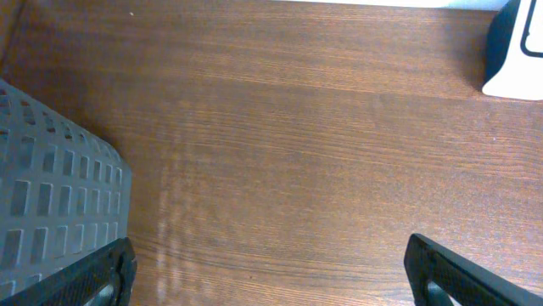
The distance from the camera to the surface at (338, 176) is 38.3 cm.
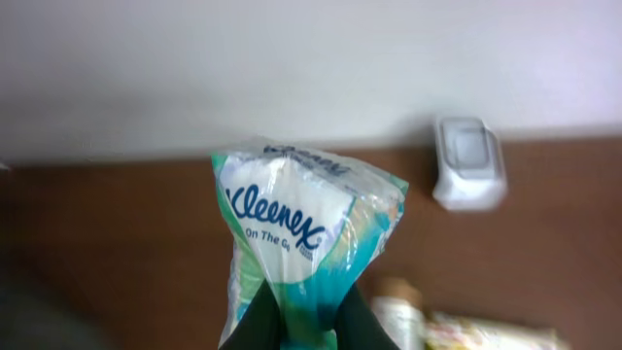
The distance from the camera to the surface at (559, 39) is 43.2 cm.
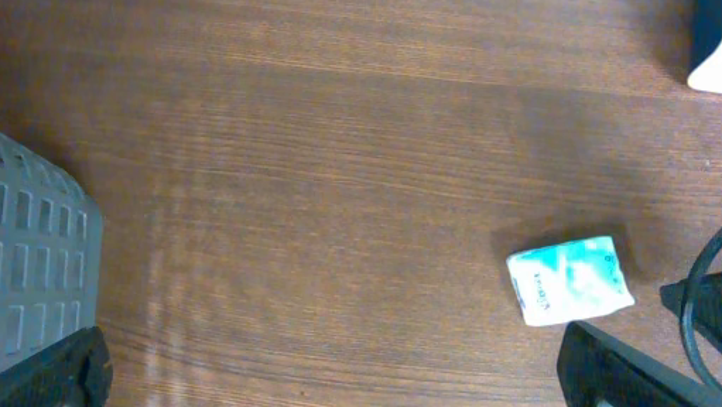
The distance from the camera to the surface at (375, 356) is 37.0 cm.
